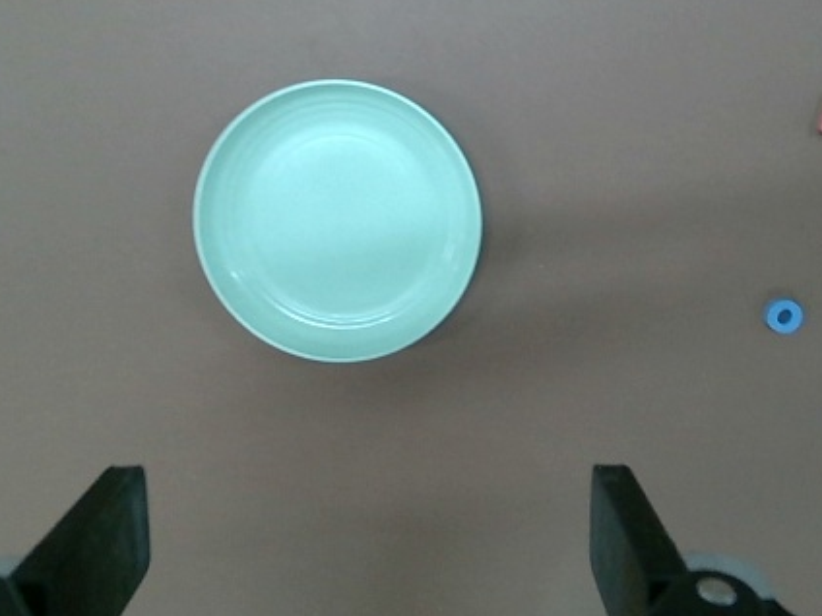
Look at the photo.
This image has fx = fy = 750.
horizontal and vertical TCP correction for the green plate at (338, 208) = Left by 48 mm, up by 23 mm
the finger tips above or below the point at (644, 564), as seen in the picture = Above
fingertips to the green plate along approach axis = 374 mm
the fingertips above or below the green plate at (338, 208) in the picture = Below
